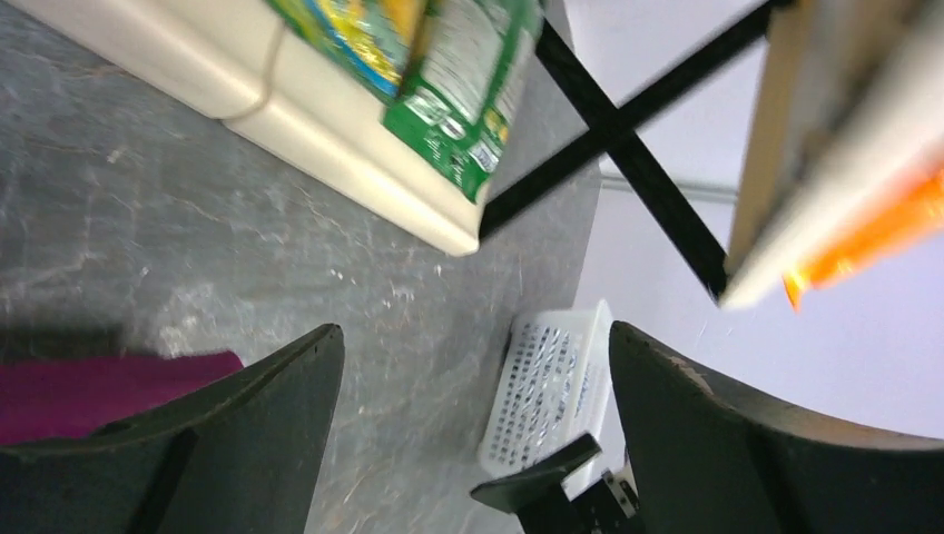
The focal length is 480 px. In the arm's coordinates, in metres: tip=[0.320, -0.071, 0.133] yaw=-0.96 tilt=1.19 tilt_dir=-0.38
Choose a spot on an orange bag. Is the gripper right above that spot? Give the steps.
Orange bag: pixel (910, 221)
Where the gripper would land: (201, 269)
Error right in the image: about 0.169 m
Error up in the image: about 0.010 m
Image right, in the arm's axes = (cos(yaw), sin(yaw)) = (cos(-0.96), sin(-0.96)) = (0.574, -0.819)
Image up, in the arm's axes = (-sin(yaw), cos(yaw)) = (0.819, 0.574)
Move = error right * image right + error up * image up = 0.169 * (0.574, -0.819) + 0.010 * (0.819, 0.574) = (0.105, -0.133) m
New position = tip + move = (0.320, -0.071) + (0.105, -0.133) = (0.425, -0.204) m
Length of the move = sqrt(0.105^2 + (-0.133)^2) = 0.169 m
Lined up (within 0.02 m)? 0.169 >= 0.02, so no
